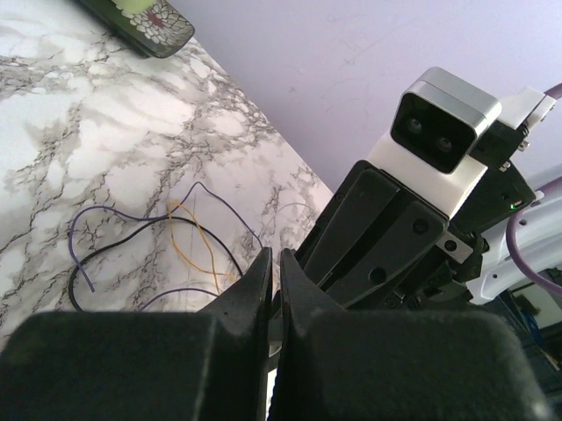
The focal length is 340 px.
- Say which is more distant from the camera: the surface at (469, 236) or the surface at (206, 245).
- The surface at (206, 245).
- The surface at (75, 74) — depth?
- 34.7 centimeters.
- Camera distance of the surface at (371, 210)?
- 18.3 centimeters.
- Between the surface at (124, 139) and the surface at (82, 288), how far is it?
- 16.9 centimeters.
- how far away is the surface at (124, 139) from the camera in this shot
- 34.7 centimeters.
